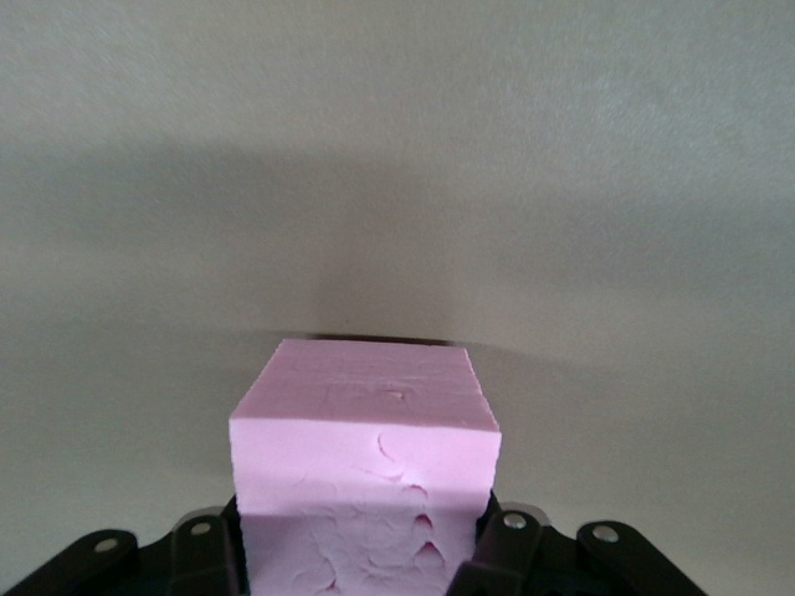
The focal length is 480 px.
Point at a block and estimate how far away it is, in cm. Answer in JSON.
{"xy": [365, 441], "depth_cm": 10.8}
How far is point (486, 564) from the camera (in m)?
0.094
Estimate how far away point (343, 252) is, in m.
0.168
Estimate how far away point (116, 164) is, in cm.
16.2
